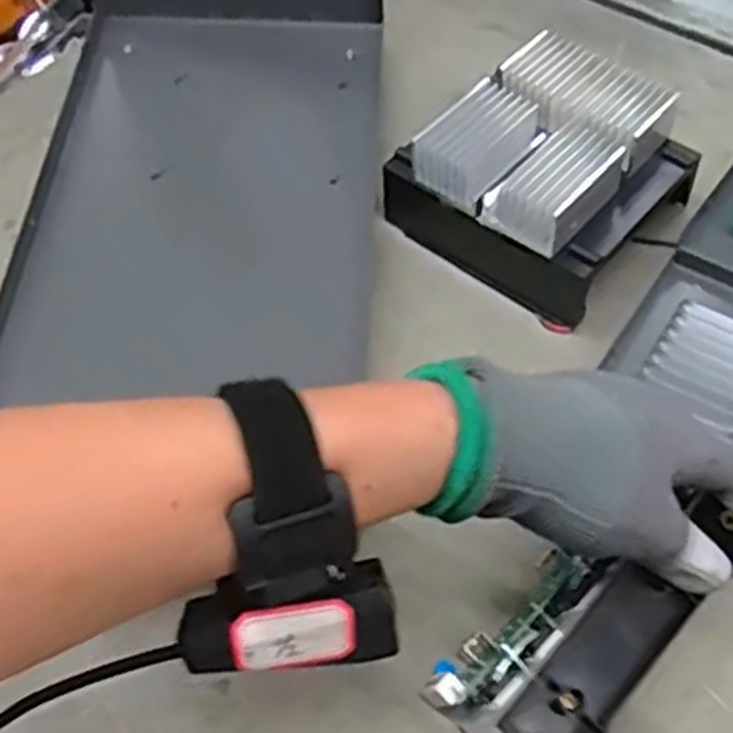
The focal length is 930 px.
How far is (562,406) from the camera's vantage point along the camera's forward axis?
299 millimetres

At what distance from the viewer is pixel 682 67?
2.008 ft

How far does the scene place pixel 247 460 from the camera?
0.887 feet

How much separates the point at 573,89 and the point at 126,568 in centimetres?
36.8

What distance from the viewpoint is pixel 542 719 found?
33.1 centimetres

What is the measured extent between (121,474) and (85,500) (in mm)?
11

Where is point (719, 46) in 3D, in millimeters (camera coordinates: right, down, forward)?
(240, -217, 616)

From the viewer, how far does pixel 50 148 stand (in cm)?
56.3

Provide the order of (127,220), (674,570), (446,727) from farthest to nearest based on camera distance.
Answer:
(127,220)
(446,727)
(674,570)

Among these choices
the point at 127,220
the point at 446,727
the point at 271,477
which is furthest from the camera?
the point at 127,220

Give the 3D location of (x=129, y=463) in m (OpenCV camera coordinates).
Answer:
(-0.063, 0.027, 0.262)

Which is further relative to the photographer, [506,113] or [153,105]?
[153,105]

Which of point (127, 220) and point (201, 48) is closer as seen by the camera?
point (127, 220)

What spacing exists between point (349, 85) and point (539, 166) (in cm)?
15.9

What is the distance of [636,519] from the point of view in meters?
0.308

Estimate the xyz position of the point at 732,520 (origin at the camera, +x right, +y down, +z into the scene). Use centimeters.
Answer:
(14.8, 6.2, 35.7)

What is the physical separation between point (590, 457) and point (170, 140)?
1.187 ft

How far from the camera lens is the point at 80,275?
0.529 meters

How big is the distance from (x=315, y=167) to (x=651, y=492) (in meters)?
0.319

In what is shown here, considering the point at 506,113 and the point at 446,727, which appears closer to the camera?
the point at 446,727

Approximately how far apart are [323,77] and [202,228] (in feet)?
0.419

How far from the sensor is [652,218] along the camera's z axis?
549 mm

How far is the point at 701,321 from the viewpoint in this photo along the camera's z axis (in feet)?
1.608
